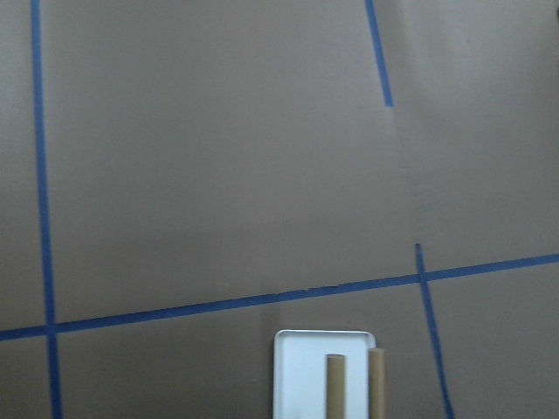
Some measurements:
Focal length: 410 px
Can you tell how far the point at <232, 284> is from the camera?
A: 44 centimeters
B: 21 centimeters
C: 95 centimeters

A

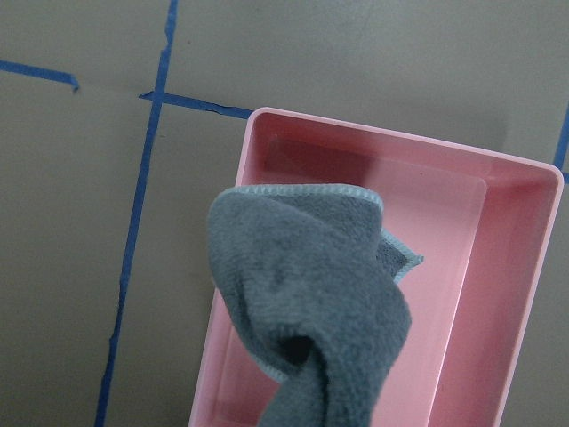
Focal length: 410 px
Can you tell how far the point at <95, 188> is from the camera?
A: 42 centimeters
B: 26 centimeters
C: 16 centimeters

A

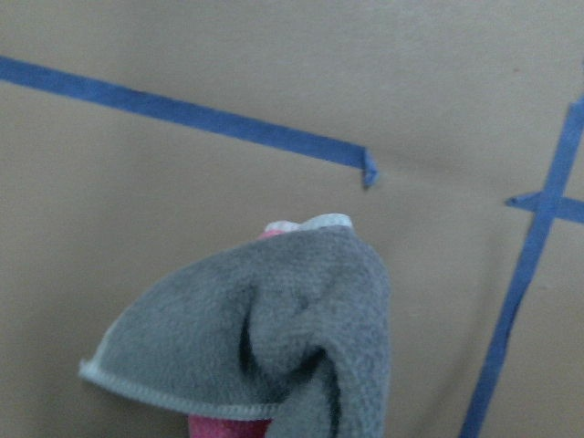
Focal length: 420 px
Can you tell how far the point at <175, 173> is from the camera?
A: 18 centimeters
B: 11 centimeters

A

